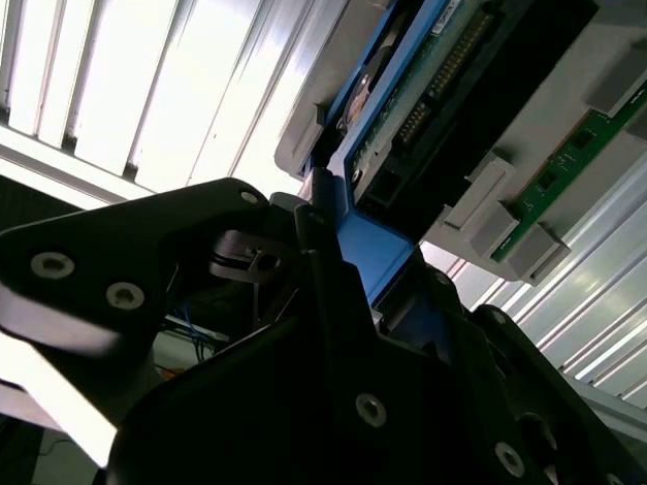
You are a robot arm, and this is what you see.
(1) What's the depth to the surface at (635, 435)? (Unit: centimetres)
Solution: Approximately 41.8 cm.
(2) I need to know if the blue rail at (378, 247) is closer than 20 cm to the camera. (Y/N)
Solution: Y.
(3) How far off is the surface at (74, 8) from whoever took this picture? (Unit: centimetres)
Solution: Approximately 21.8 cm.
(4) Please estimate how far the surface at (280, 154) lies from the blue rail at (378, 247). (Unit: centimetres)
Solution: Approximately 15.6 cm.
